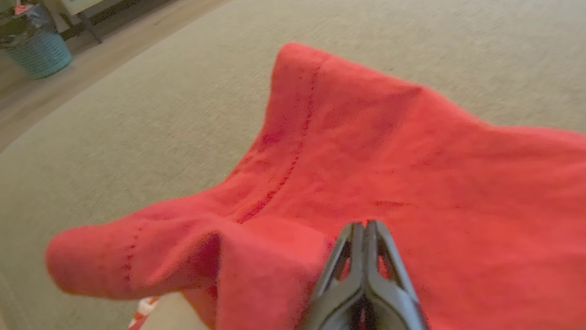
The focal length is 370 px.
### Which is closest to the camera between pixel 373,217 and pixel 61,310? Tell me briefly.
Pixel 373,217 is nearer the lens.

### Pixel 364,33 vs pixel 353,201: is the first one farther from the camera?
yes

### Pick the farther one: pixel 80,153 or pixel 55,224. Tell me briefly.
pixel 80,153

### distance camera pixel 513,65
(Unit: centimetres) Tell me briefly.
Close to 18.3 centimeters.

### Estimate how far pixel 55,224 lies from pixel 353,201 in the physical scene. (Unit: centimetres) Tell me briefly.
roughly 21.4 centimeters

